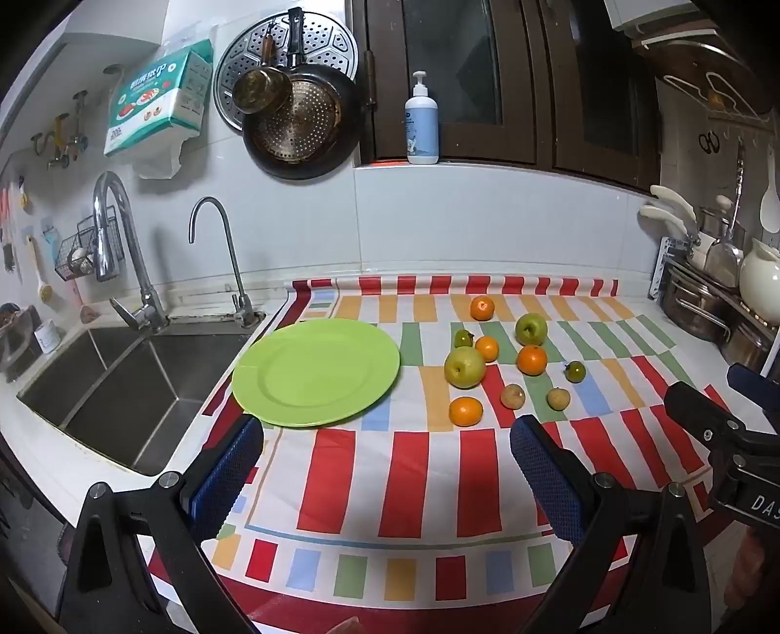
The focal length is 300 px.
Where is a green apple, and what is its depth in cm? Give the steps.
Pixel: (464, 364)
Endpoints: (449, 382), (479, 352)
Size in the image = √((479 - 449)² + (382 - 352)²) = 42 px
Actual size ≈ 4.8 cm
Distance from the camera = focal length · actual size / size in the image = 300 · 4.8 / 42 = 34.3 cm
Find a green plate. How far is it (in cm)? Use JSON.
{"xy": [312, 373], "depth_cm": 38.0}
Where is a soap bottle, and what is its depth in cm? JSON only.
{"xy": [420, 108], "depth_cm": 41.9}
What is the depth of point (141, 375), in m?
0.52
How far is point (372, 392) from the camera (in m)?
0.33
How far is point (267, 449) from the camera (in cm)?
27.9
